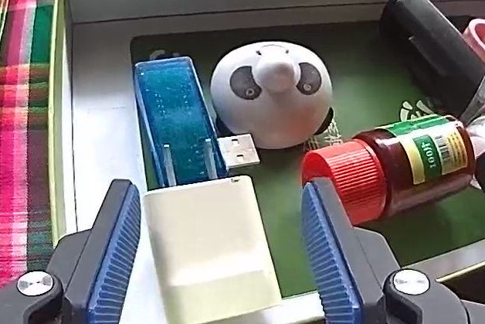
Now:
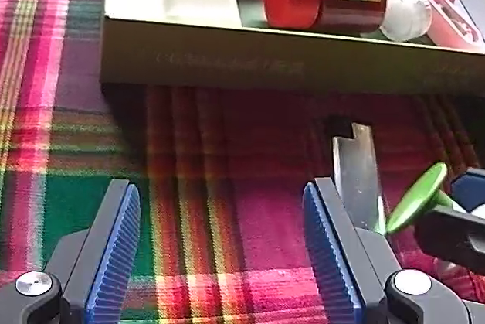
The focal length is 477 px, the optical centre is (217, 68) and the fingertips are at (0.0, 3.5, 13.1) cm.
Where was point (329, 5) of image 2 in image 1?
[399, 190]
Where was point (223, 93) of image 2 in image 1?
out of view
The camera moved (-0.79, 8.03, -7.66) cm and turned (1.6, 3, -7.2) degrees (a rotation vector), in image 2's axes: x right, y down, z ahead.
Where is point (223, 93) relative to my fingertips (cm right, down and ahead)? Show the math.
Match in image 1: out of view, so can't triangulate
Estimated depth ≈ 20.1 cm
Right of the camera = (x - centre x) · depth / focal length = (223 - 217) · 20.1 / 477 = 0.3 cm
Down from the camera = (y - centre y) · depth / focal length = (93 - 68) · 20.1 / 477 = 1.1 cm
From the fingertips = (right, down, depth) - fingertips = (0.3, 1.1, 20.1) - (0.0, 3.5, 13.1) = (0.3, -2.4, 7.0) cm
Between the fingers? no
